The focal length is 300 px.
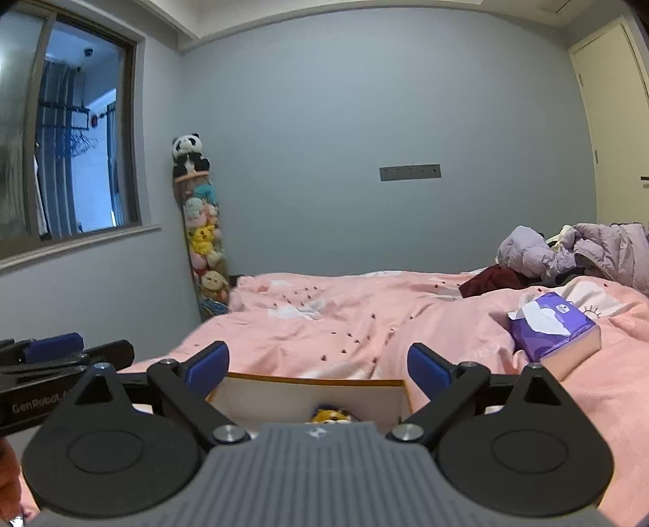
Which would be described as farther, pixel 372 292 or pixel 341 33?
pixel 341 33

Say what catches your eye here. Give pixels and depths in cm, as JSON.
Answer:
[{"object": "box", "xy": [308, 395], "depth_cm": 45.3}, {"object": "tissue pack", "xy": [553, 330], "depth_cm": 29.3}]

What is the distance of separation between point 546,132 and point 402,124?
1183mm

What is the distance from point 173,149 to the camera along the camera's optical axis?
1.90m

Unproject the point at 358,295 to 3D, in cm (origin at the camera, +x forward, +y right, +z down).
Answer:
(87.6, 11.2, 6.5)

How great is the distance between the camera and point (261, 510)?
1.41 inches

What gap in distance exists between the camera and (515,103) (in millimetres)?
1644

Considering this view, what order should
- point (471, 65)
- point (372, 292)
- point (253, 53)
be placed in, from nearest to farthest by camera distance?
1. point (372, 292)
2. point (471, 65)
3. point (253, 53)

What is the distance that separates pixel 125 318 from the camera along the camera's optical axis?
4.689ft

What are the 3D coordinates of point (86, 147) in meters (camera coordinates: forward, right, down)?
(1.987, -2.144, -1.158)

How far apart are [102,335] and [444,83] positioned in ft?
8.69

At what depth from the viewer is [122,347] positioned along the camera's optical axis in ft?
0.52

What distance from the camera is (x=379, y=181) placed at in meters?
1.96

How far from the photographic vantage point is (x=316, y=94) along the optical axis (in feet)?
6.12

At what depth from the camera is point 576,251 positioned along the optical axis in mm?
481

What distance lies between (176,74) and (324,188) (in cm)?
156.6

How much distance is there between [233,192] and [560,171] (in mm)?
2536

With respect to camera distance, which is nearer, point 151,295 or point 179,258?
point 151,295
